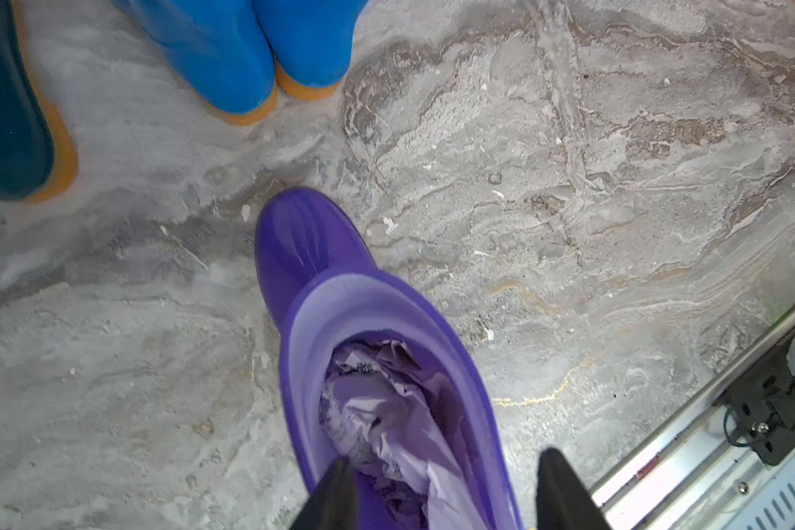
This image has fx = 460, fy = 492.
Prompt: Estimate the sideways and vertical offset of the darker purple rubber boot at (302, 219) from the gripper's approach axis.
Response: Left by 0.107 m, down by 0.071 m.

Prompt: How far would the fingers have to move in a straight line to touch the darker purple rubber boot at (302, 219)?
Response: Approx. 0.270 m.

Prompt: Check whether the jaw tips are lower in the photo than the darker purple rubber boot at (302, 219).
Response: Yes.

